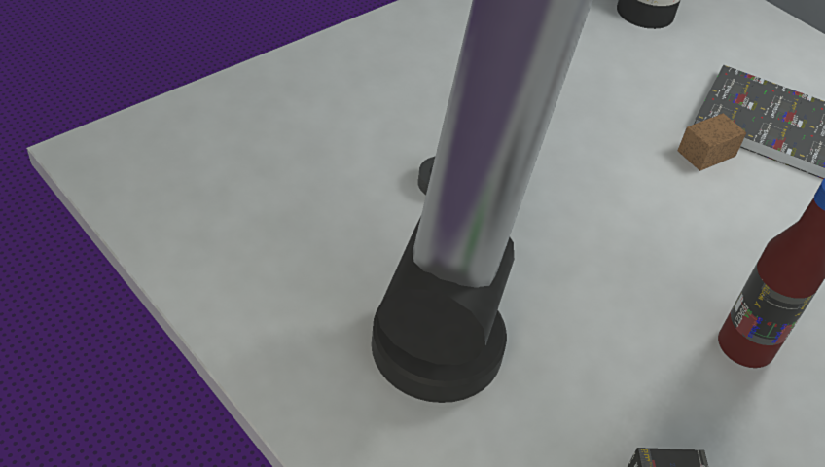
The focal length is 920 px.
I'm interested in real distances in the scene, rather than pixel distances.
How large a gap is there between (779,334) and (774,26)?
0.667 m

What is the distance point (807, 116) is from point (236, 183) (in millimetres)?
751

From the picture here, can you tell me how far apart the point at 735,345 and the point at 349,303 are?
40.0cm

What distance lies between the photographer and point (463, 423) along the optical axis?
87.4cm

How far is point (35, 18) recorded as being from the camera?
7.998ft

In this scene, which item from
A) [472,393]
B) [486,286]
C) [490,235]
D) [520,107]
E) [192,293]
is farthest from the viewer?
[192,293]

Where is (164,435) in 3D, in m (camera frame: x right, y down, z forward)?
(-0.442, 0.360, 1.636)

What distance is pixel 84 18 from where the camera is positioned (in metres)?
2.456

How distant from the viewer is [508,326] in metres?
0.959

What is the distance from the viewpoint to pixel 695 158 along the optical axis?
1.151 meters

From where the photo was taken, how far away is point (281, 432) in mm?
851

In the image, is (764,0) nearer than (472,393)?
No

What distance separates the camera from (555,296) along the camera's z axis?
3.255 feet

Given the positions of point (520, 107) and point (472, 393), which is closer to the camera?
point (520, 107)

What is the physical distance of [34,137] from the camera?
2128mm

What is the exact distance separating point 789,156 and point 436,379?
0.597m

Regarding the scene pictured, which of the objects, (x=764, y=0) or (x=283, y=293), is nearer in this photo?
(x=283, y=293)

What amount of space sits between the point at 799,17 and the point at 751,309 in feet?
2.311

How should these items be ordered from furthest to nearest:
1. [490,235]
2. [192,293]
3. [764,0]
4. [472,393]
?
[764,0]
[192,293]
[472,393]
[490,235]

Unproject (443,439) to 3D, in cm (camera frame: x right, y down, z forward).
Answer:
(2.9, 19.3, 86.1)

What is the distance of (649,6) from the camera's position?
4.382ft

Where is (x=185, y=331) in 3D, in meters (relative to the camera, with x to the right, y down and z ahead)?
(-0.228, 0.098, 0.919)

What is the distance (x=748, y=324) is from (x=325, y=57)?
0.651 m
